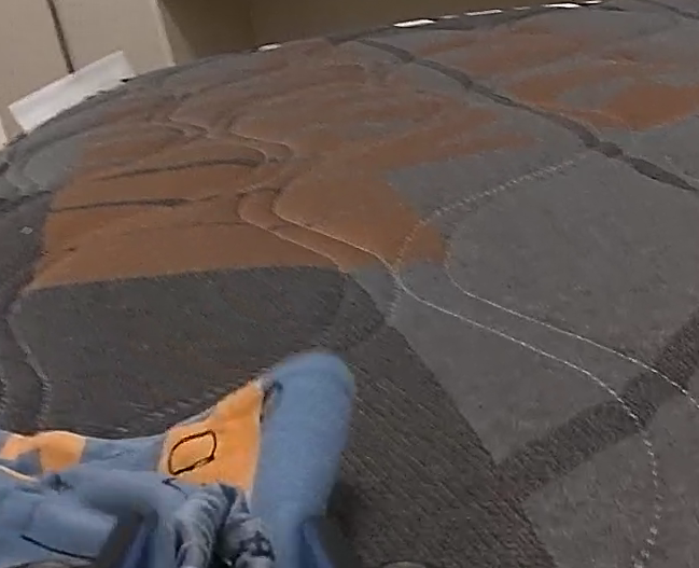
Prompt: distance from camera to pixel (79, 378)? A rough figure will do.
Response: 33 cm

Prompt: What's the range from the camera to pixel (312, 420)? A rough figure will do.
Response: 17 cm

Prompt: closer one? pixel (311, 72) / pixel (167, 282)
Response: pixel (167, 282)

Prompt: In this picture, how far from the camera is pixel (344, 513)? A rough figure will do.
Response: 22 cm

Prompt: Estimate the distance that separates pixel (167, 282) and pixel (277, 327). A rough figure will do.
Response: 10 cm

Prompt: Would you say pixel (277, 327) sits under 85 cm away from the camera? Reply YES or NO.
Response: YES

